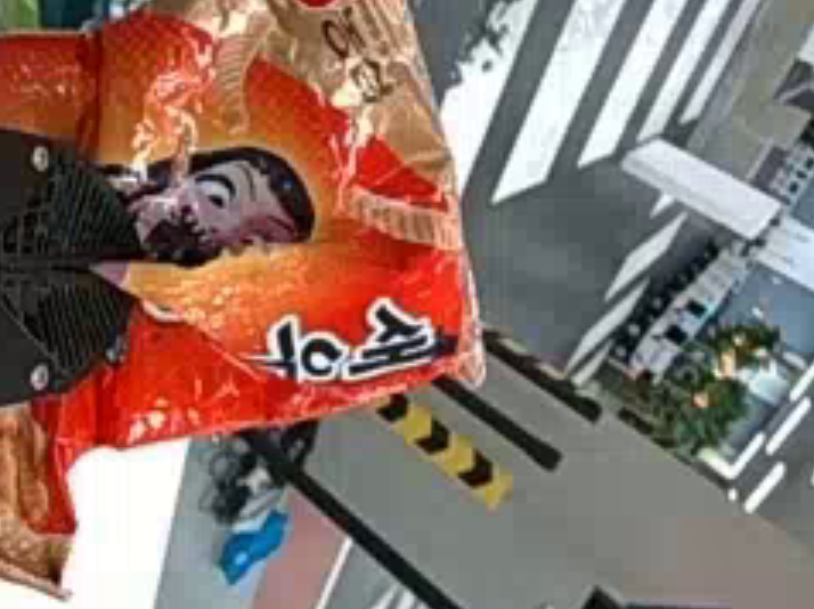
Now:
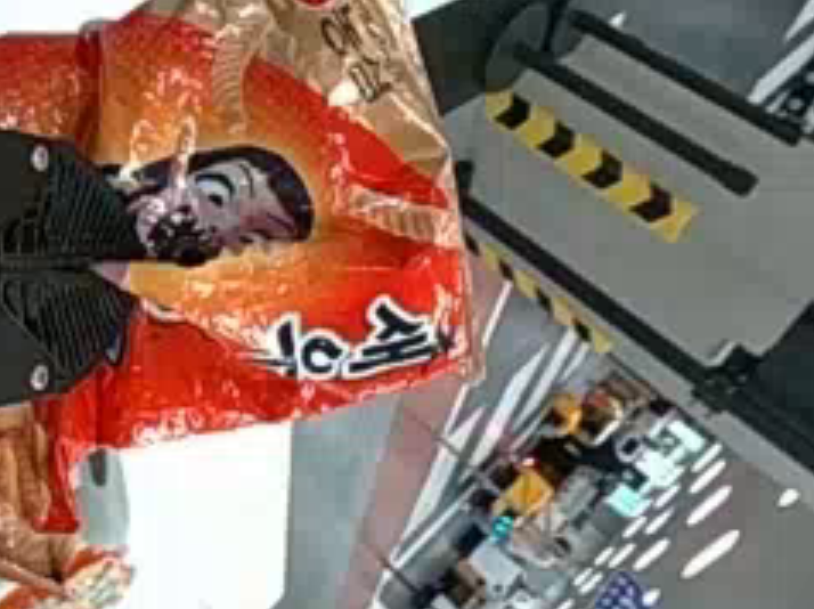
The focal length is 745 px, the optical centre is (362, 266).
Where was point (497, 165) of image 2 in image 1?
[340, 423]
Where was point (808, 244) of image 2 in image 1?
[611, 513]
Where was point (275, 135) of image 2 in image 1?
moved
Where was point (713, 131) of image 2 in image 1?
[529, 403]
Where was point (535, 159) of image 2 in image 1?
[374, 419]
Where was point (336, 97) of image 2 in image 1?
moved
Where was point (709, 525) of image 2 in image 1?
out of view
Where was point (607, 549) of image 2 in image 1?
out of view
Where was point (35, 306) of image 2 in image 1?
on the gripper
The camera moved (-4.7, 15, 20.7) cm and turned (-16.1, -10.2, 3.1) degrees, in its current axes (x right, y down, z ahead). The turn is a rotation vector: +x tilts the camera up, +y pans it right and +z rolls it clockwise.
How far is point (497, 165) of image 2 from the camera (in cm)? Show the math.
Match in image 1: (340, 423)
Lens distortion: small
Without the rotation = (340, 423) rotated by (16.1, 10.2, -3.1) degrees = (476, 209)
Parallax in y = 209 - 165 = 44 px
Pixels from centre = 209 - 266 = -57 px
Depth = (focal length × move down - pixels from centre × move ahead) / parallax = (745 × 15 - (-57) × 20.7) / 44 = (11175 - (-1179.9)) / 44 = 12354.9 / 44 = 280.8 cm
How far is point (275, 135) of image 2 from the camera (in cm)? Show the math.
Match in image 1: it moved, so can't triangulate
Estimated depth ≈ 23.8 cm
